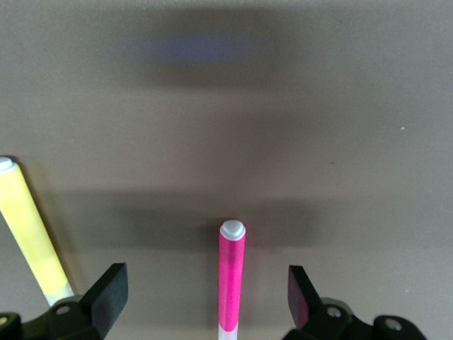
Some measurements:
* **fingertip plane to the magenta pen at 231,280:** 1.4 cm
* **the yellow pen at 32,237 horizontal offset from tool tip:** left by 10.7 cm
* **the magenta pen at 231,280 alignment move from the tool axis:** right by 1.3 cm, down by 1.3 cm
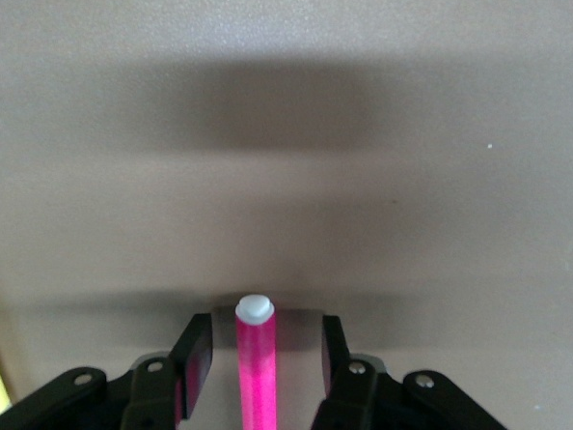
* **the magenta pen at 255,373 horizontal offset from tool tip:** left by 0.5 cm
